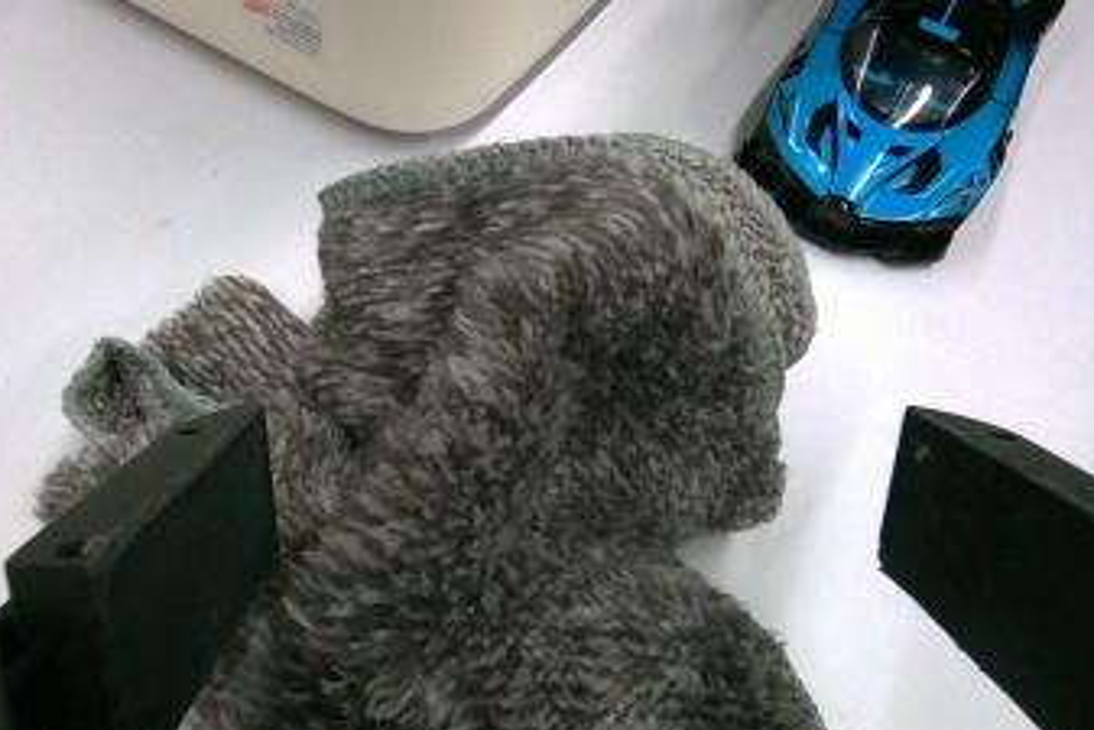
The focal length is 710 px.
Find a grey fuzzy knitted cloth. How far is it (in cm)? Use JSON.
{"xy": [517, 397], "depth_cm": 8.4}
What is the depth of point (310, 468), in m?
0.119
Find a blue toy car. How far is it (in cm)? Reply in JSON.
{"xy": [878, 144], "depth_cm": 19.8}
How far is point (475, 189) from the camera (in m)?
0.119
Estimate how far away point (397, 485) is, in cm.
7.7
